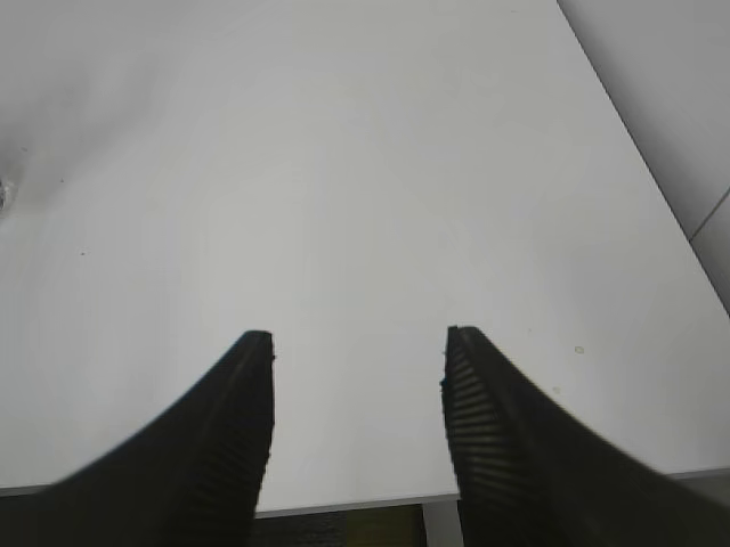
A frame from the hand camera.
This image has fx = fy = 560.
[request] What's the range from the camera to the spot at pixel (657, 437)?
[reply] 33.8cm
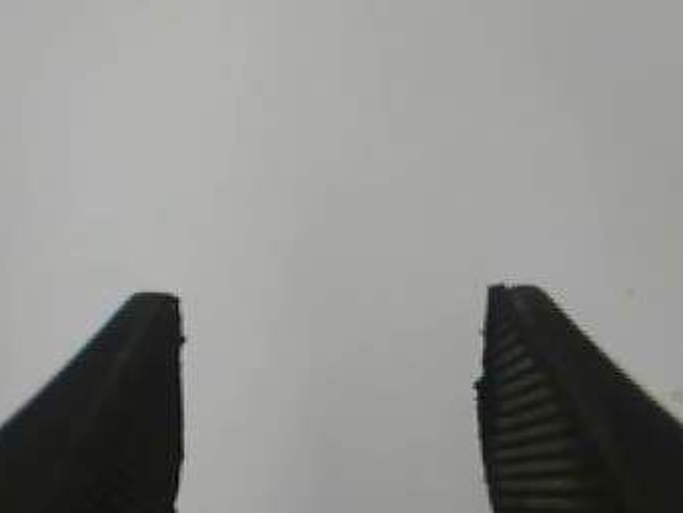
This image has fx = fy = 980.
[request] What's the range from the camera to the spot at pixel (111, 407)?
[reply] 9.1cm
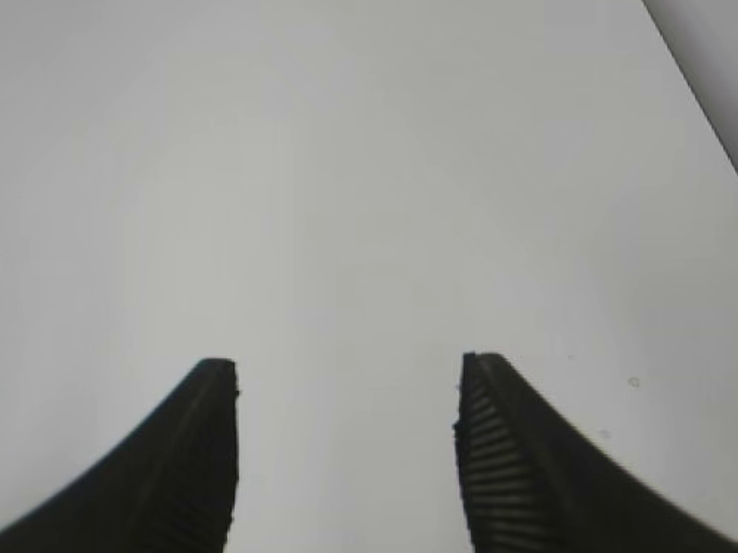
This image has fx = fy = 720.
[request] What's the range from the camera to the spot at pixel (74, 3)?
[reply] 53.7cm
